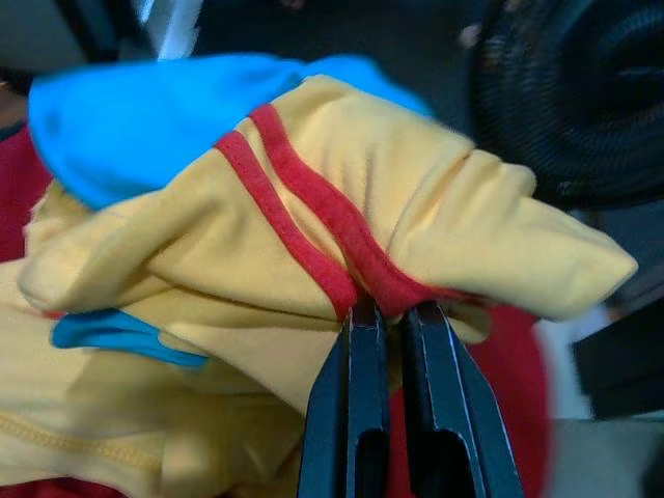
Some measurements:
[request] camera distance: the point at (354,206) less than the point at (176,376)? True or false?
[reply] True.
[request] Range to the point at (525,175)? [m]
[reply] 0.124
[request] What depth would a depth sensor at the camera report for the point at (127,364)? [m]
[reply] 0.148
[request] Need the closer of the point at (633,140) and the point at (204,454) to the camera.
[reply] point at (204,454)
